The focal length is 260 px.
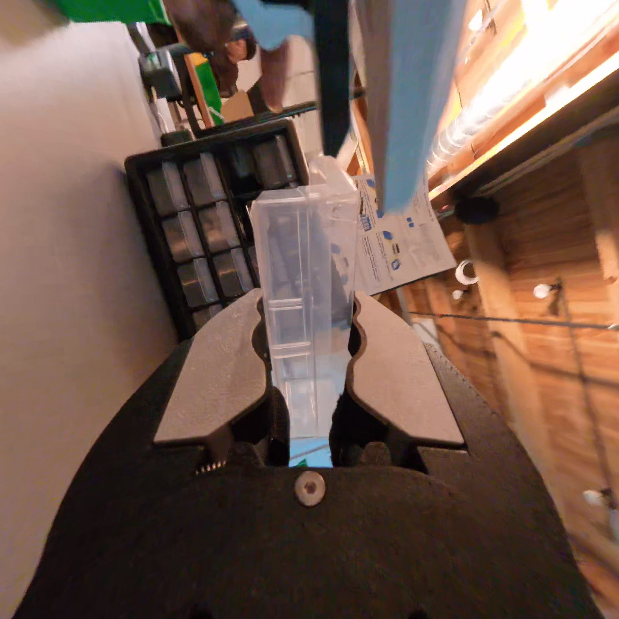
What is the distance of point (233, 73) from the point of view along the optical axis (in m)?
2.482

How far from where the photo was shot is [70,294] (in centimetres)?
17.8

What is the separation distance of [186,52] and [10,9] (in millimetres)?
669

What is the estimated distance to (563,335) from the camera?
8.773 ft

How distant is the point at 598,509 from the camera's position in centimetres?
285.6

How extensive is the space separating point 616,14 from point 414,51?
2375 millimetres

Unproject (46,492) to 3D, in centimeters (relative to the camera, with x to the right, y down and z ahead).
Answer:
(-13.0, 9.1, 12.8)

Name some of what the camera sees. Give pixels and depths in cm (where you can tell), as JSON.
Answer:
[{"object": "printed sheet", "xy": [402, 241], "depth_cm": 64.7}, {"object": "clear plastic drawer", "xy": [308, 261]}]

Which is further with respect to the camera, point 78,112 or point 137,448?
point 78,112

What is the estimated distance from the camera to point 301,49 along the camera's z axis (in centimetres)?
407.7

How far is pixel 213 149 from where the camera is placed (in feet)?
1.034

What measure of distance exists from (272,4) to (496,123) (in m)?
3.470

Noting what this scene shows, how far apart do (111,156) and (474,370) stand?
16.630 ft

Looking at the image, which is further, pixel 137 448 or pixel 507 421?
pixel 507 421

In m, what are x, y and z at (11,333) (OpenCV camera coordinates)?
(-0.154, 0.013, 0.134)

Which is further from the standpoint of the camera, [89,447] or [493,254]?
[493,254]

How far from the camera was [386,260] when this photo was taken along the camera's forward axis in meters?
0.628

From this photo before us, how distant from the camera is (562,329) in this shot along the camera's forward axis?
104.62 inches
